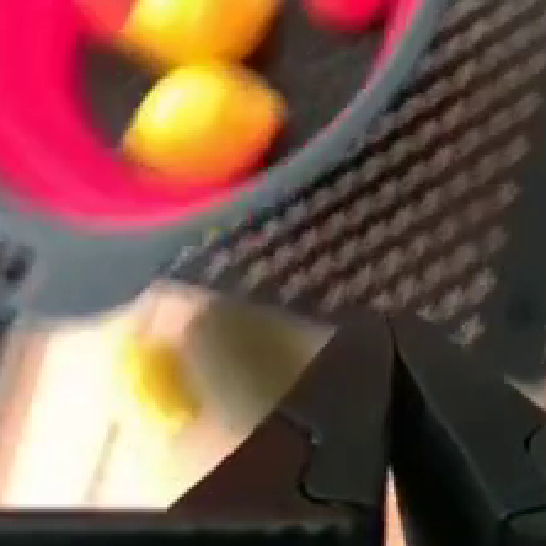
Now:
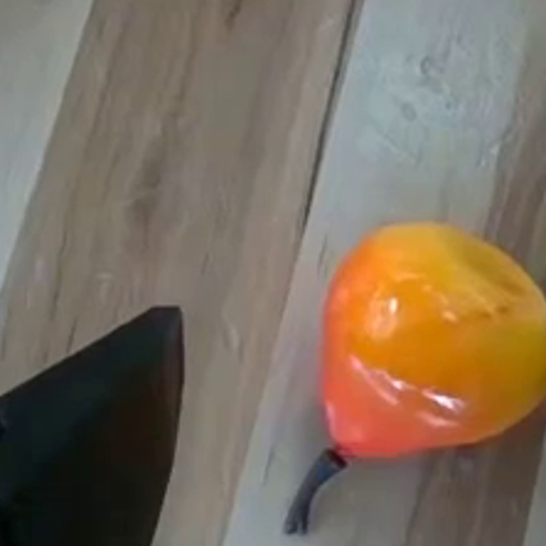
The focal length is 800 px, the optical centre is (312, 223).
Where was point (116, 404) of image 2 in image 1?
on the gripper
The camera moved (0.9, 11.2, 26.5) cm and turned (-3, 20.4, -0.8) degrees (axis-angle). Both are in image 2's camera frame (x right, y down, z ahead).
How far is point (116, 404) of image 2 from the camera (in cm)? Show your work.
Same point in image 1: it moves with the camera, so can't triangulate
Depth ≈ 8.0 cm
